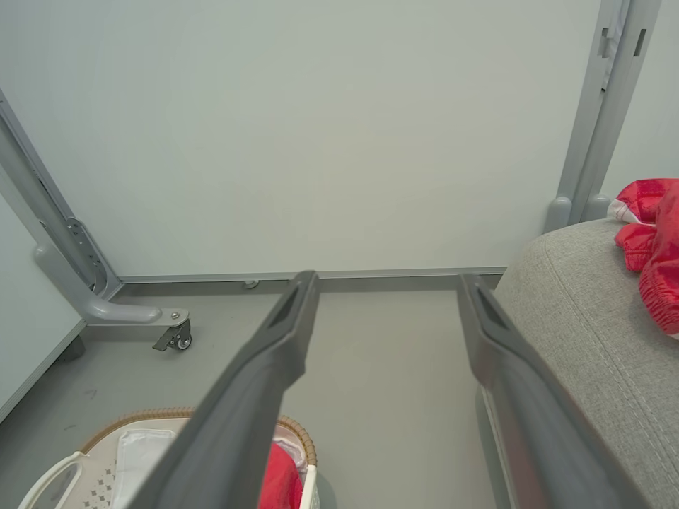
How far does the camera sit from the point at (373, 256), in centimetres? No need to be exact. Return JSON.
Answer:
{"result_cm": 72}
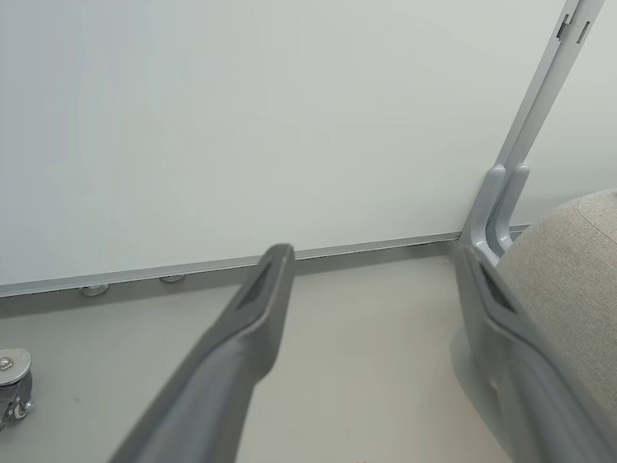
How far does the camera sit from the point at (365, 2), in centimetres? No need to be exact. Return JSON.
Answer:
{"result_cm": 46}
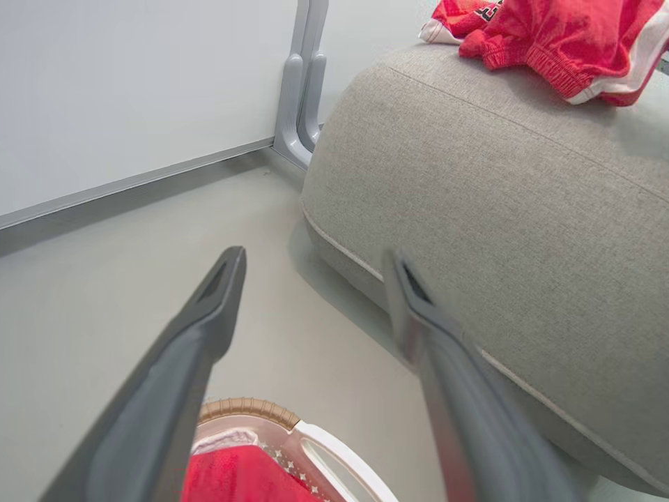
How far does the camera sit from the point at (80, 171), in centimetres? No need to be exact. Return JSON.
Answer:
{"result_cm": 42}
